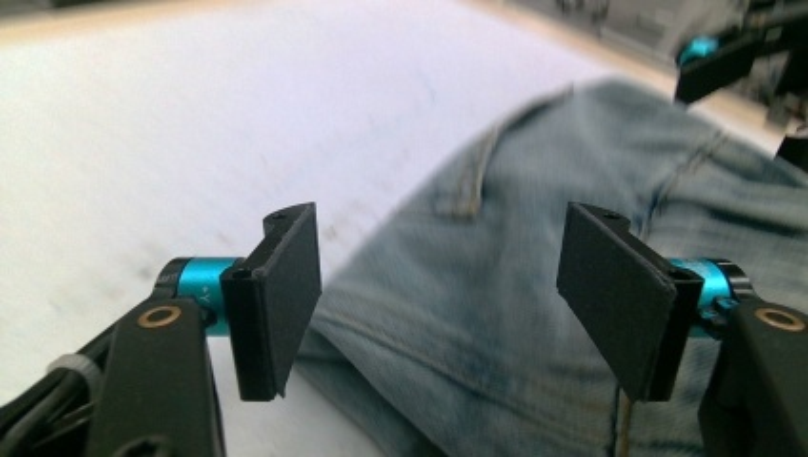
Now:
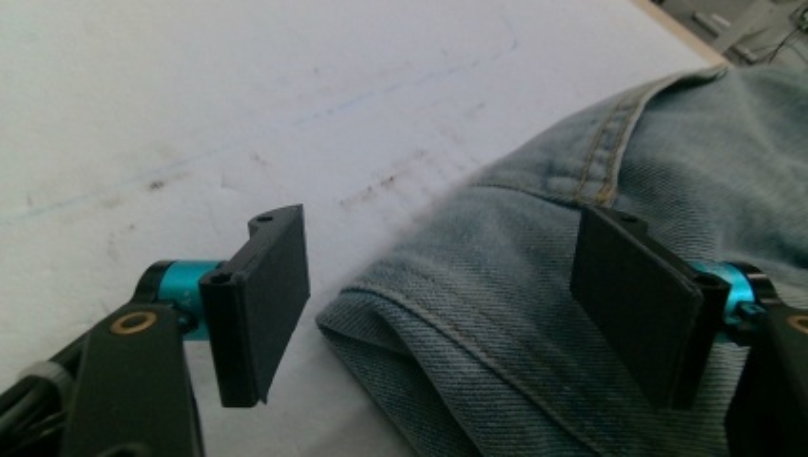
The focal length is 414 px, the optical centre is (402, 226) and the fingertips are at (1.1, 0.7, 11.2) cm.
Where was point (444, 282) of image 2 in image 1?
[373, 300]
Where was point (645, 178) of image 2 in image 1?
[502, 189]
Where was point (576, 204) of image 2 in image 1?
[454, 217]
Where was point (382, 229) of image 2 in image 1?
[328, 269]
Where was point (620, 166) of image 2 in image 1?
[482, 182]
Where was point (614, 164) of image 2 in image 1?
[477, 182]
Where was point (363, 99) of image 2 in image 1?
[303, 172]
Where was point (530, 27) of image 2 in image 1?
[444, 79]
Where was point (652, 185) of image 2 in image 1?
[506, 194]
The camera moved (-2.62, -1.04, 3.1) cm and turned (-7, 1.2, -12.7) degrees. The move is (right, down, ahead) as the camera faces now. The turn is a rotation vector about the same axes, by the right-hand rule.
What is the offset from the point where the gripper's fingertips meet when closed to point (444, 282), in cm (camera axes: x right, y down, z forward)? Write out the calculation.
In image 1: (373, 300)
Lens distortion: small
Without the rotation = (373, 300) rotated by (7, -1.2, 12.7) degrees = (355, 240)
Disparity in x = 355 - 444 = -89 px
Pixels from centre = 355 - 402 = -47 px
Depth = (focal length * move right - pixels from centre * move ahead) / disparity = (414 * (-2.62) - (-47) * 3.1) / (-89) = (-1084.68 - (-145.7)) / (-89) = -938.98 / (-89) = 10.6 cm
Right of the camera = (x - centre x) * depth / focal length = (444 - 402) * 10.6 / 414 = 1.1 cm
Down from the camera = (y - centre y) * depth / focal length = (282 - 226) * 10.6 / 414 = 1.4 cm
From the fingertips = (right, down, depth) - fingertips = (1.1, 1.4, 10.6) - (1.1, 0.7, 11.2) = (0.0, 0.7, -0.6) cm
Is that point where the fingertips would close? yes
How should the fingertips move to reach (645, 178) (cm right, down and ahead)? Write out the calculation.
In image 1: (502, 189)
Lens distortion: small
Without the rotation = (502, 189) rotated by (7, -1.2, 12.7) degrees = (506, 160)
Disparity in x = 506 - 645 = -139 px
Pixels from centre = 506 - 402 = 104 px
Depth = (focal length * move right - pixels from centre * move ahead) / disparity = (414 * (-2.62) - 104 * 3.1) / (-139) = (-1084.68 - 322.4) / (-139) = -1407.08 / (-139) = 10.1 cm
Right of the camera = (x - centre x) * depth / focal length = (645 - 402) * 10.1 / 414 = 5.9 cm
Down from the camera = (y - centre y) * depth / focal length = (178 - 226) * 10.1 / 414 = -1.2 cm
From the fingertips = (right, down, depth) - fingertips = (5.9, -1.2, 10.1) - (1.1, 0.7, 11.2) = (4.8, -1.9, -1.1) cm
Is that point where the fingertips would close? no
